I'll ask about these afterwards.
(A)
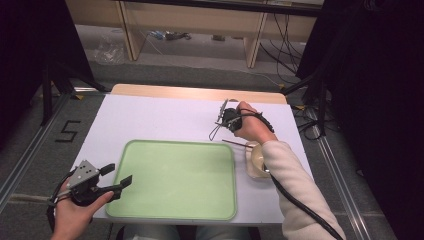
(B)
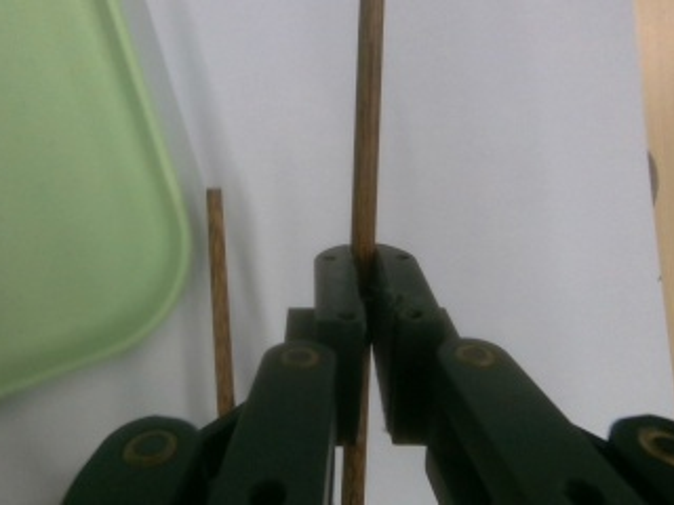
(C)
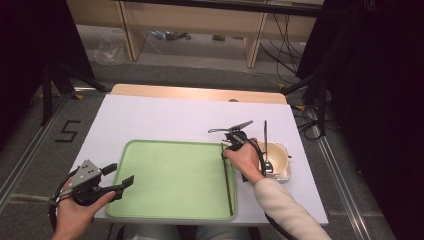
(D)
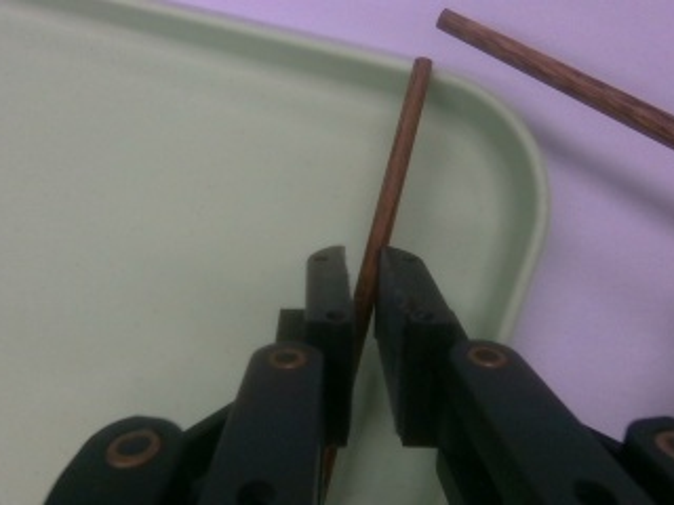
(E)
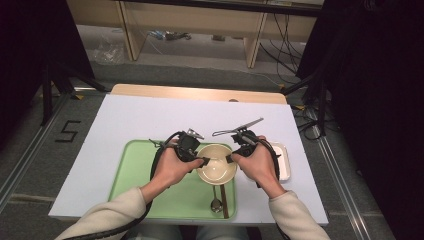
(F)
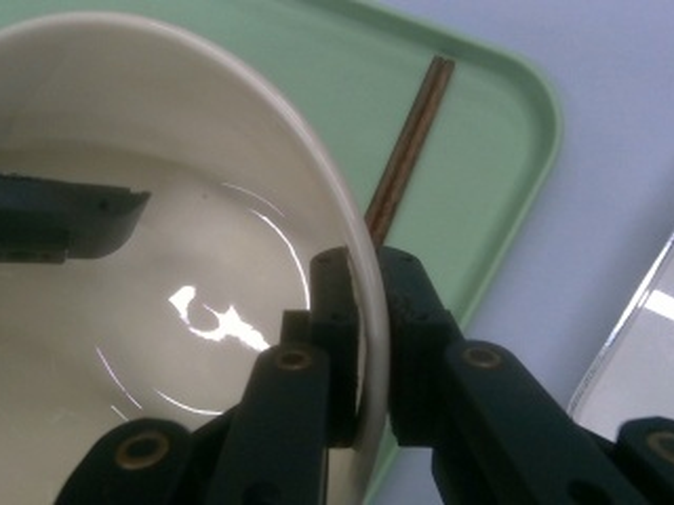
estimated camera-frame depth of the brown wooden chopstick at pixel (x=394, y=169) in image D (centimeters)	12
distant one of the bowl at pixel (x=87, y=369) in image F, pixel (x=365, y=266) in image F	bowl at pixel (x=87, y=369) in image F
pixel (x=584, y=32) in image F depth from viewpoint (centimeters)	18
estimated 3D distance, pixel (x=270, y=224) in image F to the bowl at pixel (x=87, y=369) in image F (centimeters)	7
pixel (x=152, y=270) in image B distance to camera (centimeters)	14
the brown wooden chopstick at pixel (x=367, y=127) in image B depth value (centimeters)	10
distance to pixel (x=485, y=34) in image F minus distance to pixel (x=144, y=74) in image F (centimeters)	11
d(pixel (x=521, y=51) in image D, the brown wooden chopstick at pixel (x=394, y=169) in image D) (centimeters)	4
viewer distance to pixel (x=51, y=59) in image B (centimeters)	13
